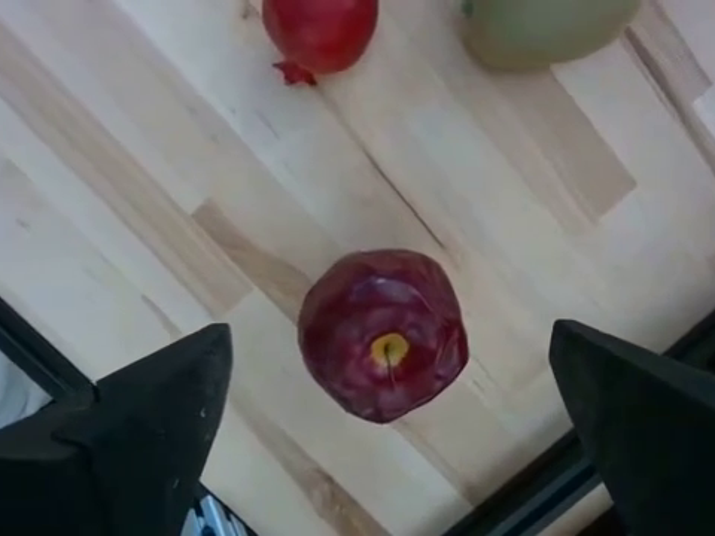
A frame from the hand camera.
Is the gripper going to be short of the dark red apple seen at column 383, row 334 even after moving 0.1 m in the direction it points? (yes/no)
No.
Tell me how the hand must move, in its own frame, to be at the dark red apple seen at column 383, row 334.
Left: 0.002 m; down: 0.027 m; forward: 0.056 m.
